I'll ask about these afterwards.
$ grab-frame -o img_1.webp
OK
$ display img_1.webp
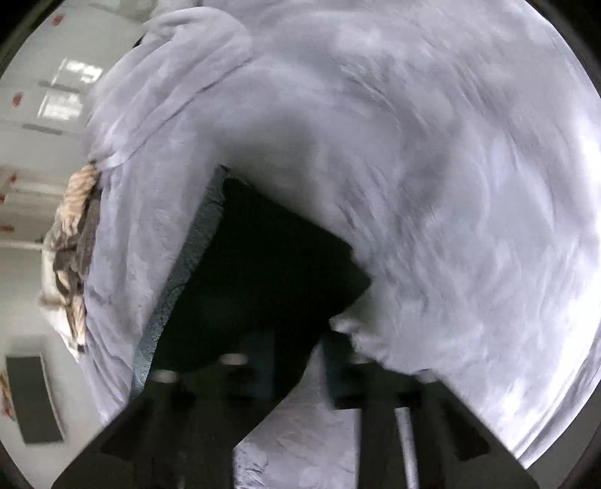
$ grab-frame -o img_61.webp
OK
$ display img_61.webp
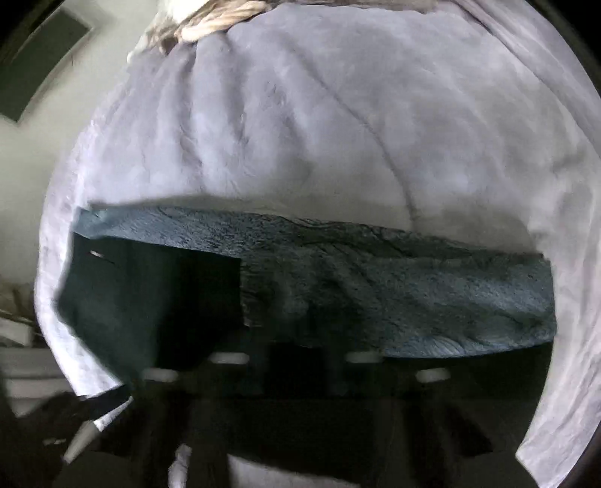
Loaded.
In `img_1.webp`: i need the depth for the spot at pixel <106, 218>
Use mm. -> 371
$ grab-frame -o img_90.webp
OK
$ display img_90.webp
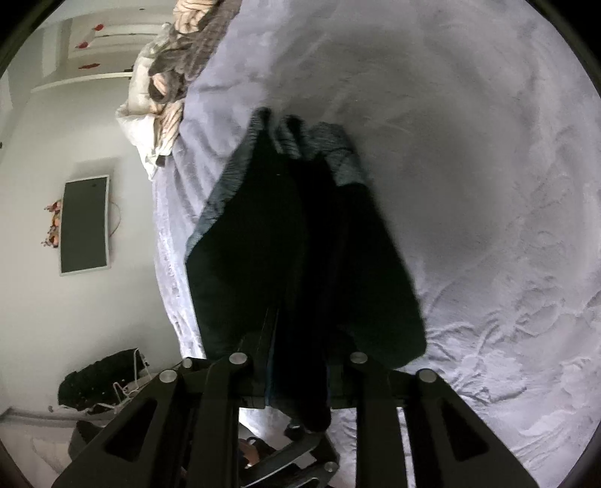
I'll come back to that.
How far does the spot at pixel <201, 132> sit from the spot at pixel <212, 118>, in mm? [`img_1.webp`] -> 17
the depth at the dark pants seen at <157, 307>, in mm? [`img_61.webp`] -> 183
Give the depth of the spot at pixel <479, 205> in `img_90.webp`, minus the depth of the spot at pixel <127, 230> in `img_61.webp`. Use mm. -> -127
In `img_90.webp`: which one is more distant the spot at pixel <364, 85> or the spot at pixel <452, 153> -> spot at pixel <364, 85>
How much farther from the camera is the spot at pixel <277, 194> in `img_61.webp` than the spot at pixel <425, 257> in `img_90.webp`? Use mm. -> 59
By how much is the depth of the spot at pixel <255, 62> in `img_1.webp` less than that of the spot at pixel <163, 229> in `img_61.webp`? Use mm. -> 47
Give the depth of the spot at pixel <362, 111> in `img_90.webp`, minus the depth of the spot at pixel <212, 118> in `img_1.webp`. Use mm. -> -32
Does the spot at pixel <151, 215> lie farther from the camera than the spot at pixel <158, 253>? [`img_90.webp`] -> yes
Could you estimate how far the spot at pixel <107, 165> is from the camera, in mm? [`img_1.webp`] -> 400
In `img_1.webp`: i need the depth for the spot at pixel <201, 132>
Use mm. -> 170
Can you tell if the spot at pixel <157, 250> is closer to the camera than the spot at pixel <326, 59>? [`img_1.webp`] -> no
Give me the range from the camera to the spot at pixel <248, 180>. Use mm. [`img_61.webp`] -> 188
